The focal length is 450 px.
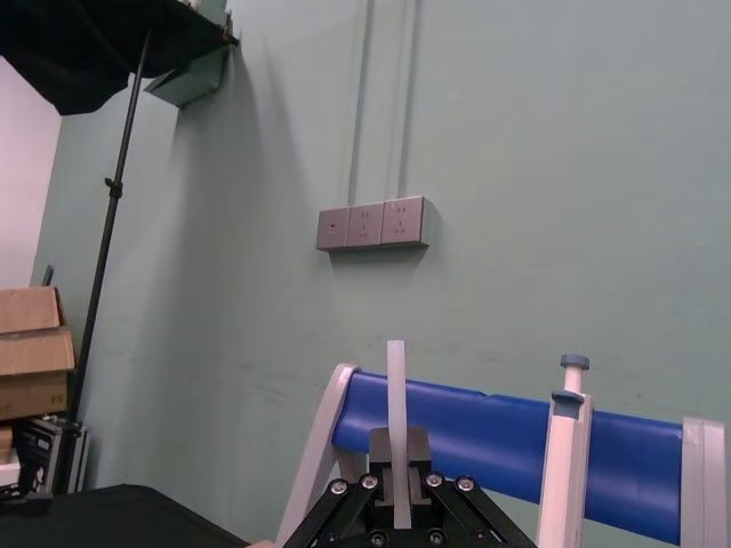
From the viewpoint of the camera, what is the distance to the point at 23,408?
1.55 m

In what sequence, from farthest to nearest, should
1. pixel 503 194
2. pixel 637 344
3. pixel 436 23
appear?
1. pixel 436 23
2. pixel 503 194
3. pixel 637 344

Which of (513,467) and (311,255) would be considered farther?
(311,255)

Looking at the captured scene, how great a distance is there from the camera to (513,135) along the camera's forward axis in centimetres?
78.2

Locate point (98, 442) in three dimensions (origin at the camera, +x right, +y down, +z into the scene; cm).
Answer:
(-93.8, 55.8, 154.1)

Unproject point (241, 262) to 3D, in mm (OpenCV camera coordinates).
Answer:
(-343, -52, 1202)

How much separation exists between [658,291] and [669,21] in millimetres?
405

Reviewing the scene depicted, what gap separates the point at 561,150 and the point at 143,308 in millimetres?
1352

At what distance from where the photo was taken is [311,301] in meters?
1.02

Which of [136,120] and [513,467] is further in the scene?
[136,120]

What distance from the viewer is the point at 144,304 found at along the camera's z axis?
1496 millimetres

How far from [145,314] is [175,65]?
30.93 inches

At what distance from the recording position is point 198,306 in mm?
1296

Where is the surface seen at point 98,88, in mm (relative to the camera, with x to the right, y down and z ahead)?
(-717, -510, 1177)

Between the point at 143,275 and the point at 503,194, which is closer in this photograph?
the point at 503,194

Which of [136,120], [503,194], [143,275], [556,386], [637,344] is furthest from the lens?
[136,120]

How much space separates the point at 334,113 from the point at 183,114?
749 mm

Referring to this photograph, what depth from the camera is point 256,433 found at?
106.2 centimetres

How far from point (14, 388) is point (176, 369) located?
700 millimetres

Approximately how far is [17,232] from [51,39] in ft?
5.26

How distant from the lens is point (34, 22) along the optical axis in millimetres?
1054

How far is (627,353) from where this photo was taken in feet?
2.05

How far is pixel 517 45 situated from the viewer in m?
0.80
